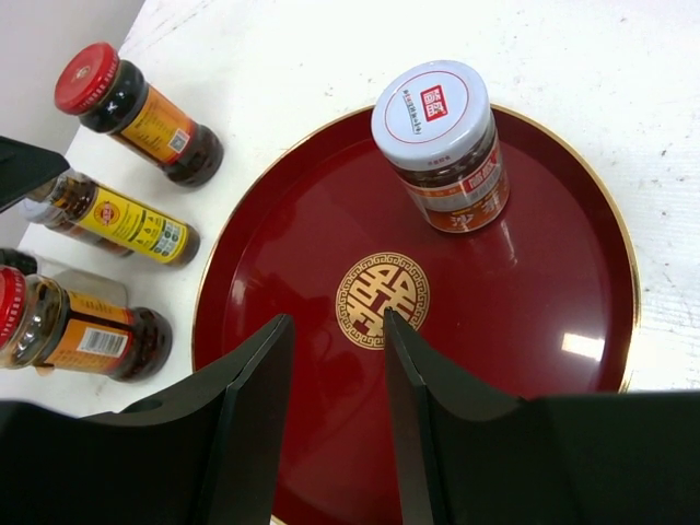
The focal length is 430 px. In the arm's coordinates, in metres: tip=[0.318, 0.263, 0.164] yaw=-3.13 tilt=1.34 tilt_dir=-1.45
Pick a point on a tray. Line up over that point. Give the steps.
Tray: pixel (528, 298)
Spot straight below the gripper: (447, 385)
Gap right in the picture ≈ 0.057 m
Gap up in the picture ≈ 0.046 m
Picture right, in the arm's axes = (cos(yaw), sin(yaw)) = (cos(-3.13), sin(-3.13)) = (-1.000, -0.012)
Picture up, in the arm's axes = (-sin(yaw), cos(yaw)) = (0.012, -1.000)
Move = gap right × picture right + gap up × picture up = 0.057 × (-1.000, -0.012) + 0.046 × (0.012, -1.000) = (-0.056, -0.047) m
Goal = tip + move = (0.318, 0.263) + (-0.056, -0.047) = (0.262, 0.216) m
Length of the move = √((-0.056)² + (-0.047)²) = 0.073 m
Already lined up (within 0.02 m)? 0.073 ≥ 0.02, so no
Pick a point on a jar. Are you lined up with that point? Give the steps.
Jar: pixel (433, 126)
Spot straight below the gripper: (447, 385)
Gap right in the picture ≈ 0.033 m (as if seen from straight overhead; perspective puts the point's pixel left of the landing spot)
Gap up in the picture ≈ 0.109 m
Picture right, in the arm's axes = (cos(yaw), sin(yaw)) = (cos(-3.13), sin(-3.13)) = (-1.000, -0.012)
Picture up, in the arm's axes = (-sin(yaw), cos(yaw)) = (0.012, -1.000)
Move = gap right × picture right + gap up × picture up = 0.033 × (-1.000, -0.012) + 0.109 × (0.012, -1.000) = (-0.032, -0.109) m
Goal = tip + move = (0.318, 0.263) + (-0.032, -0.109) = (0.286, 0.154) m
Length of the move = √((-0.032)² + (-0.109)²) = 0.114 m
Lined up (within 0.02 m)? 0.114 ≥ 0.02, so no
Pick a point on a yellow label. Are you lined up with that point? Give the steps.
Yellow label: pixel (117, 218)
Spot straight below the gripper: (447, 385)
Gap right in the picture ≈ -0.225 m
Gap up in the picture ≈ 0.136 m
Picture right, in the arm's axes = (cos(yaw), sin(yaw)) = (cos(-3.13), sin(-3.13)) = (-1.000, -0.012)
Picture up, in the arm's axes = (-sin(yaw), cos(yaw)) = (0.012, -1.000)
Move = gap right × picture right + gap up × picture up = -0.225 × (-1.000, -0.012) + 0.136 × (0.012, -1.000) = (0.227, -0.133) m
Goal = tip + move = (0.318, 0.263) + (0.227, -0.133) = (0.545, 0.130) m
Length of the move = √(0.227² + (-0.133)²) = 0.263 m
Lined up (within 0.02 m)? 0.263 ≥ 0.02, so no
